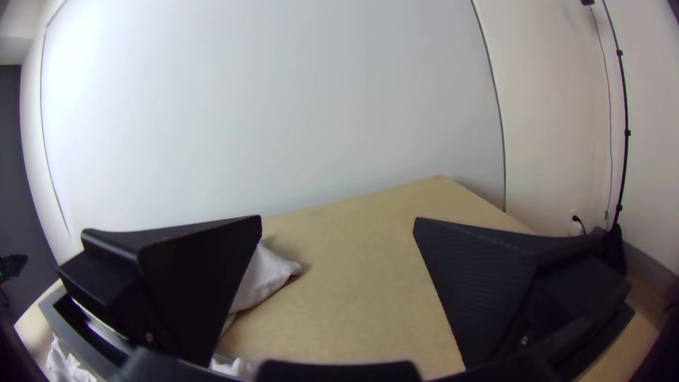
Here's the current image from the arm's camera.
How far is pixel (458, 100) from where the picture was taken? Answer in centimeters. 58.4
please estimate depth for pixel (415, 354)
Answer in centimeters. 15.4
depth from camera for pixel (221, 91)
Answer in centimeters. 53.1
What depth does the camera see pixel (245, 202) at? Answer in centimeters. 58.9
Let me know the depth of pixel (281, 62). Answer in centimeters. 53.2
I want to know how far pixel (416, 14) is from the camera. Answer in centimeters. 52.7
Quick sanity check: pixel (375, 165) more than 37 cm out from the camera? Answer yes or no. Yes.
